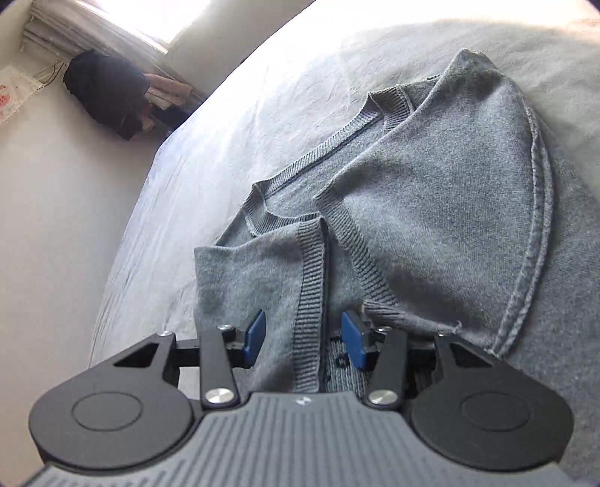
- the point at column 279, row 231 depth from viewpoint (inches): 9
- the ribbed cuff seen at column 311, row 300 depth from viewpoint (inches): 7
- the point at column 419, row 326 depth from viewpoint (inches): 5
- the point at column 225, row 40 depth from viewpoint (inches): 66
